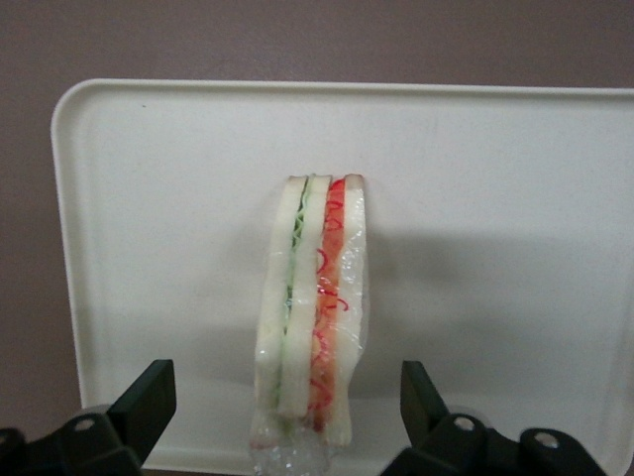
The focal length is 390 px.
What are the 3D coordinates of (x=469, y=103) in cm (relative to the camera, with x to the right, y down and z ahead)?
(8.8, -8.2, 22.5)

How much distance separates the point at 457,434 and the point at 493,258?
166 mm

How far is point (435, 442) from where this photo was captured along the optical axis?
0.097 metres

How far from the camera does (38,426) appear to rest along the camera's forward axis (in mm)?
288

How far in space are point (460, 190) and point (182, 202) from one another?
0.572ft

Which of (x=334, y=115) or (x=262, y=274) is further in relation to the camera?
(x=262, y=274)

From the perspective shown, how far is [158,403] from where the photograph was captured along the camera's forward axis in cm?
13.4

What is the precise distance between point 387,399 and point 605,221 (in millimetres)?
179

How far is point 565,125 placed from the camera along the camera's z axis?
0.224 metres

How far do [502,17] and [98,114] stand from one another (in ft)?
0.809

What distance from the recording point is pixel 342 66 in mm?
226

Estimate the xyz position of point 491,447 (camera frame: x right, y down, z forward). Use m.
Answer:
(0.045, 0.053, 0.099)

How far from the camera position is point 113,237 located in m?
0.253

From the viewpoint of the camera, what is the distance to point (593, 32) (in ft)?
0.703

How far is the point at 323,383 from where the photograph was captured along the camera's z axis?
0.171 m

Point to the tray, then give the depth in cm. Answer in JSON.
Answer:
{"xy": [495, 198], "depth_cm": 23.5}

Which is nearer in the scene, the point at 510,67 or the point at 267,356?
the point at 267,356

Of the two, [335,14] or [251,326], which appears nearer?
[335,14]
